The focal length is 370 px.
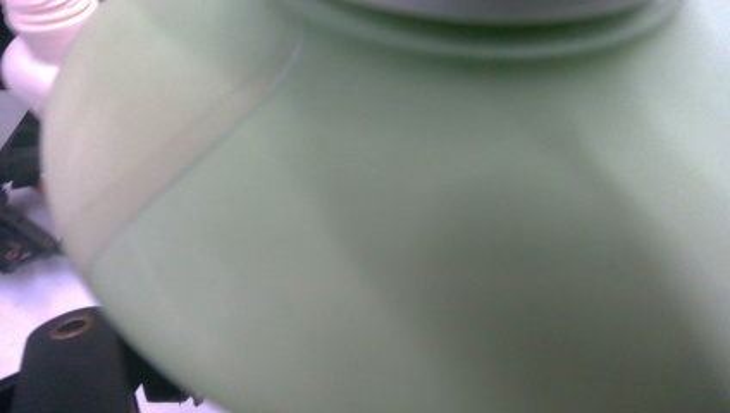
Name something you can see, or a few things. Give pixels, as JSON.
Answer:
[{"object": "green bottle", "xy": [431, 240]}]

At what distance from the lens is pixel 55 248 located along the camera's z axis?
27.8 cm

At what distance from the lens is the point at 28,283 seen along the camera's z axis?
300 mm
